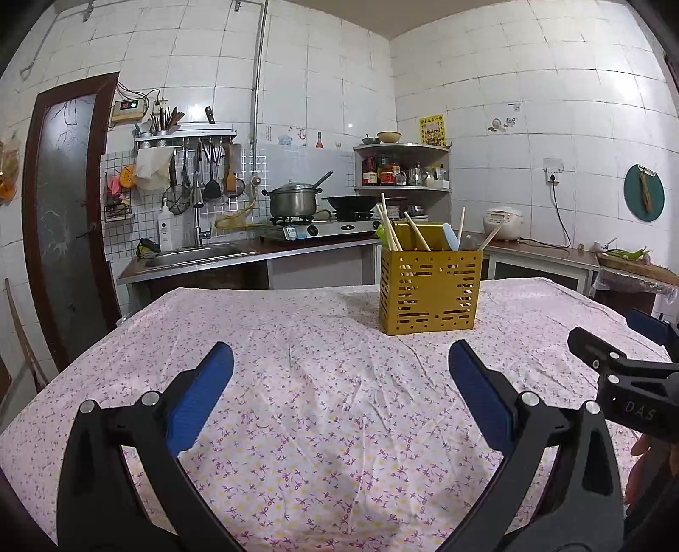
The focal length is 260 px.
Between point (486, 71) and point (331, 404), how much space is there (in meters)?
2.212

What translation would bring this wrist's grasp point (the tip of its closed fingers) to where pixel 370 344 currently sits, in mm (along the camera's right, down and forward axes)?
(44, 67, 224)

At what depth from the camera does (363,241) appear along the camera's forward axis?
1297 mm

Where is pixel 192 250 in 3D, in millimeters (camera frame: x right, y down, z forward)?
(-706, -100, 1122)

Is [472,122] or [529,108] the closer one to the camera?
[529,108]

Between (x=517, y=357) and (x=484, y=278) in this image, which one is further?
(x=484, y=278)

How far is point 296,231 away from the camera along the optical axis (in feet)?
3.773

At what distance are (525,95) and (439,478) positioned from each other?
2.055 meters

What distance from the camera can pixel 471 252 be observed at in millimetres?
359

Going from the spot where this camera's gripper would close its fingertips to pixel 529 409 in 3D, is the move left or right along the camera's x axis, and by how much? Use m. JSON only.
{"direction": "right", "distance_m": 0.059}

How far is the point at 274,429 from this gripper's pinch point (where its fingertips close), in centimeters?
14.2

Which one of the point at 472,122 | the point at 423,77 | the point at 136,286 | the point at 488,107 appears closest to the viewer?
the point at 136,286

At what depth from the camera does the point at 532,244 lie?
1237 millimetres

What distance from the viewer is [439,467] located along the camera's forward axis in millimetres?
153

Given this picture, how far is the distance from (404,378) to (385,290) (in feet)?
0.491

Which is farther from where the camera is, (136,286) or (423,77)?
(423,77)

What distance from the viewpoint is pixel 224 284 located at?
1.006m

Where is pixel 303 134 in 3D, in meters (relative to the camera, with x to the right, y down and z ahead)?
(-0.238, -0.924, 1.599)

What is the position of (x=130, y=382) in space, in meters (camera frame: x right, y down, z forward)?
(-0.255, 0.137, 0.224)

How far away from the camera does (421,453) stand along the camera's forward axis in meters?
0.172

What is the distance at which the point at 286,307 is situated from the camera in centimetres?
48.6

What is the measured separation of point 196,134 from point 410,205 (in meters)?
1.611

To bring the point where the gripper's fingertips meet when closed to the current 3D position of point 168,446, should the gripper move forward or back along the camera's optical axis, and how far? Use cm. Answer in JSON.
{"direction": "back", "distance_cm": 8.0}

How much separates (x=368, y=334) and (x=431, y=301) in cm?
10.6

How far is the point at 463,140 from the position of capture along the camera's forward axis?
1638 millimetres

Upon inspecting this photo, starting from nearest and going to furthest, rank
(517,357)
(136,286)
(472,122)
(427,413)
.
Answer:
1. (427,413)
2. (517,357)
3. (136,286)
4. (472,122)

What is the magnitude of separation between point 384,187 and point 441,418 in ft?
5.799
